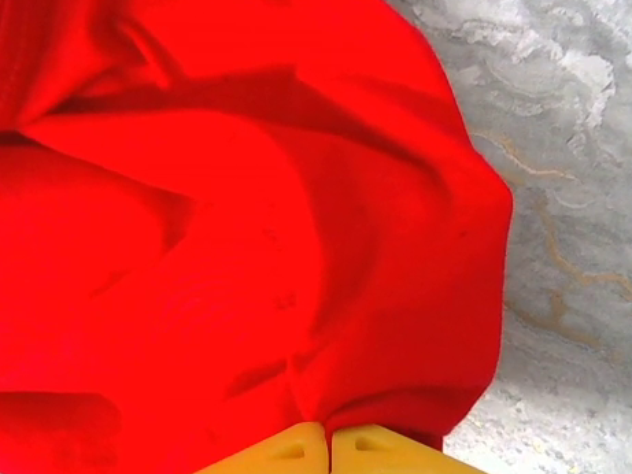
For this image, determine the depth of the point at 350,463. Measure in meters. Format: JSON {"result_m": 0.07}
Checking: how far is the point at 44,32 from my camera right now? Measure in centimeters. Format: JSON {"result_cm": 13}
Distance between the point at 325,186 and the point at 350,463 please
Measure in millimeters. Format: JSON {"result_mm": 55}
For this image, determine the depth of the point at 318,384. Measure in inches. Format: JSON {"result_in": 4}
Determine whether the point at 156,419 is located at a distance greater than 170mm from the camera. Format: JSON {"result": false}
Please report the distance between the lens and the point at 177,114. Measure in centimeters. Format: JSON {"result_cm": 13}
